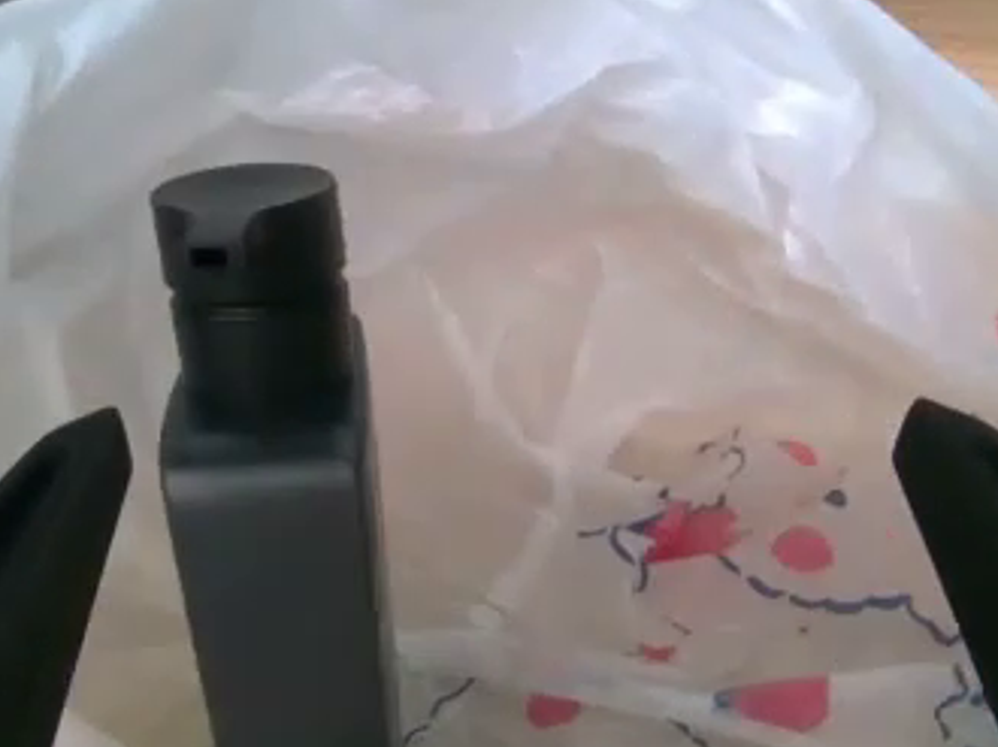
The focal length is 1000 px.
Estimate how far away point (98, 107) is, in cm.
17.9
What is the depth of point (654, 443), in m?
0.32
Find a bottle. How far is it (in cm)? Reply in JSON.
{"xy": [276, 554], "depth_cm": 16.1}
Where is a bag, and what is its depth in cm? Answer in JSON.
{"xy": [754, 297], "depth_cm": 28.3}
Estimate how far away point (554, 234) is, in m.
0.29
